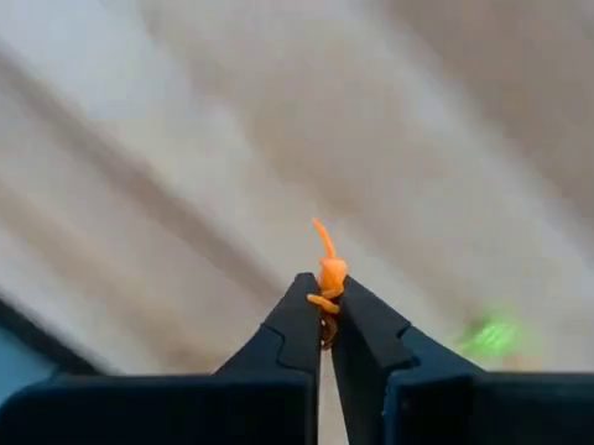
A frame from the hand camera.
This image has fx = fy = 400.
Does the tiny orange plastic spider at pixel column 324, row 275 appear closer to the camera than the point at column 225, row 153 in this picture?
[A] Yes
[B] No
[A] Yes
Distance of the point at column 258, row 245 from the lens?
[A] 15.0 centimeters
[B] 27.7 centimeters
[A] 15.0 centimeters
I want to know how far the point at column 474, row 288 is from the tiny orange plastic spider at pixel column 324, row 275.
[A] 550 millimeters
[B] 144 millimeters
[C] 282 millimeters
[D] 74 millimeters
[D] 74 millimeters
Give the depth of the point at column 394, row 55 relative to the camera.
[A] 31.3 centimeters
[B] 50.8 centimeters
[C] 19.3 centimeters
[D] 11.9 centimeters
[D] 11.9 centimeters
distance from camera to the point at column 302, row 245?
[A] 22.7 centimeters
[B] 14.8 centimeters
[B] 14.8 centimeters
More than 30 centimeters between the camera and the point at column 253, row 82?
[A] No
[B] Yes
[A] No
